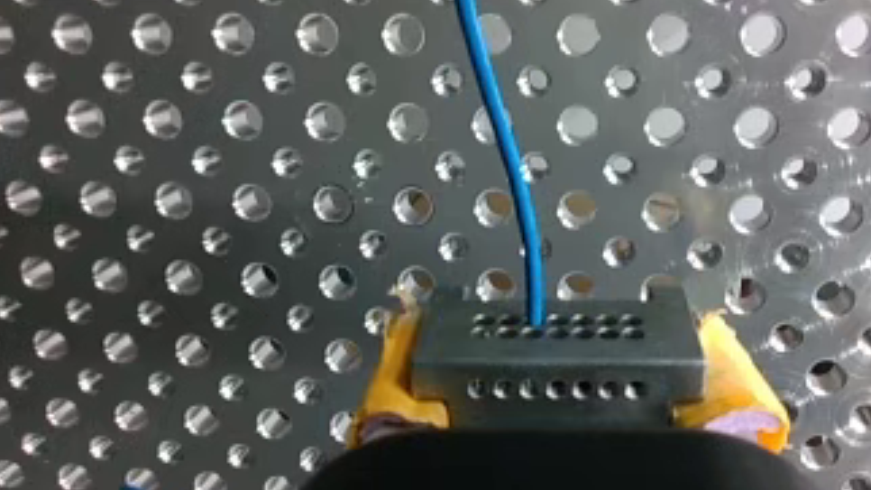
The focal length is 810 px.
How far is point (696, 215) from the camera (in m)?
0.19
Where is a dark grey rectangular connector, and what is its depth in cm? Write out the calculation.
Position in the image: (599, 369)
Endpoints: (415, 357), (701, 357)
Apparent size = 701 − 415 = 286 px
Real size ≈ 4.4 cm
Depth = focal length × real size ÷ apparent size = 810 × 4.4 ÷ 286 = 12.5 cm
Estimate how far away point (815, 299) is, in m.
0.19
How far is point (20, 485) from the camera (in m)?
0.23
